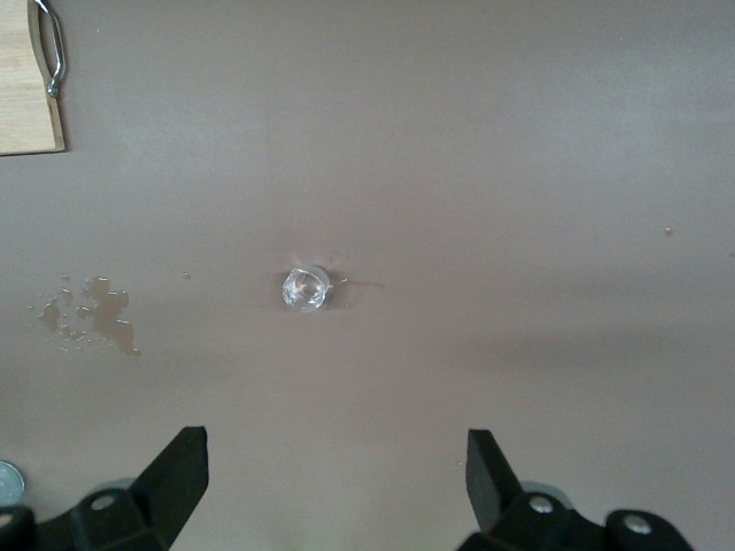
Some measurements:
<question>Do you think the surface at (548, 70) or the surface at (108, 302) is closer to the camera?</question>
<answer>Between the surface at (548, 70) and the surface at (108, 302), the one more in the foreground is the surface at (548, 70).</answer>
<question>Do you think the surface at (219, 533) or the surface at (566, 528) is closer to the camera?</question>
<answer>Between the surface at (219, 533) and the surface at (566, 528), the one more in the foreground is the surface at (566, 528).</answer>
<question>Do you think the surface at (18, 377) or the surface at (510, 76) is closer to the camera?</question>
<answer>Between the surface at (18, 377) and the surface at (510, 76), the one more in the foreground is the surface at (510, 76).</answer>
<question>So how far is the surface at (510, 76) from the surface at (566, 528), in metres? No need to be exact.</question>
<answer>Taking depth into account, the surface at (510, 76) and the surface at (566, 528) are 0.51 m apart.</answer>
<question>How far back from the lens is the surface at (516, 395), in metres? No need to be exact.</question>
<answer>The surface at (516, 395) is at a depth of 0.58 m.</answer>
<question>I need the actual distance from the surface at (516, 395) to the surface at (548, 70), not the on-screen one. Use metres. No need to be exact.</question>
<answer>A straight line from the surface at (516, 395) to the surface at (548, 70) would be 0.40 m long.</answer>
